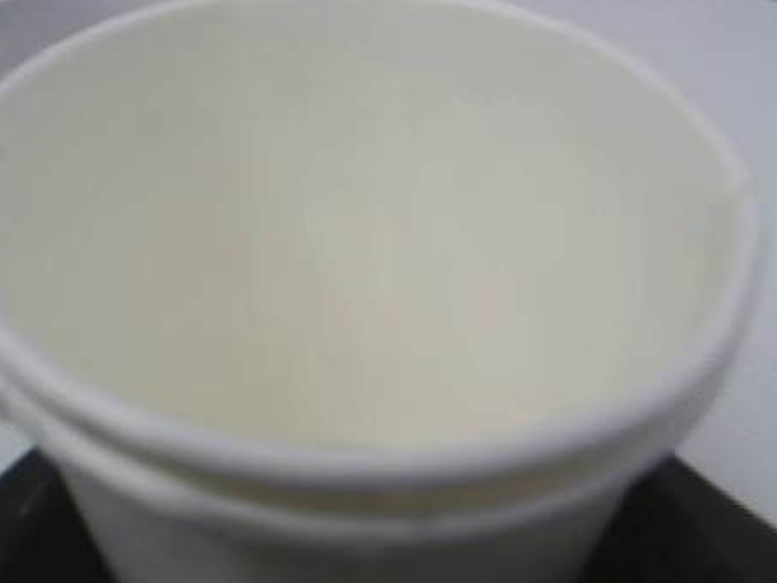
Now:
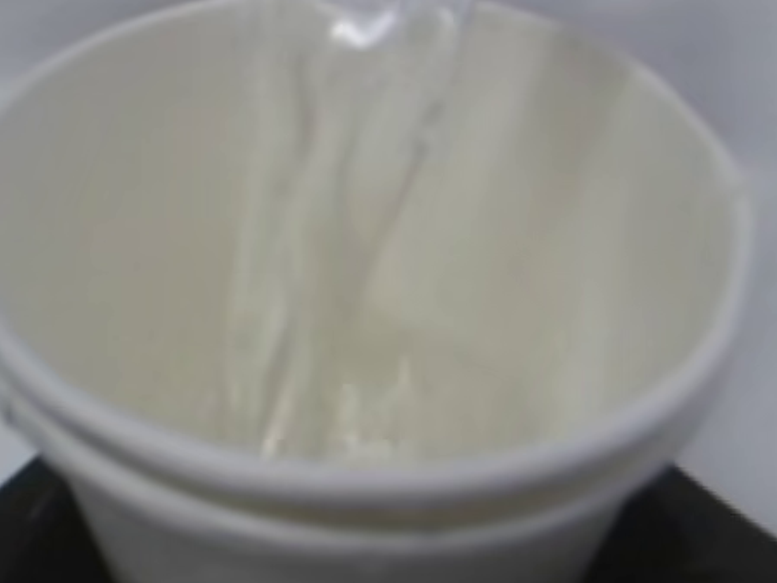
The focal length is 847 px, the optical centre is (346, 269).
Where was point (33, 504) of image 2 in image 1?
on the gripper
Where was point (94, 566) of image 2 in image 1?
on the gripper
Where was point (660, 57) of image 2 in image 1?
out of view
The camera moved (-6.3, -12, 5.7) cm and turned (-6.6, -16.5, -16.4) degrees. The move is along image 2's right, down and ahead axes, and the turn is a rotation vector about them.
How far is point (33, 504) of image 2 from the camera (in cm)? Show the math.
In image 1: it moves with the camera, so can't triangulate
Depth by eye ~ 8.8 cm
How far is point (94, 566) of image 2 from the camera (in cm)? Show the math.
In image 1: it moves with the camera, so can't triangulate
Depth by eye ~ 9.8 cm
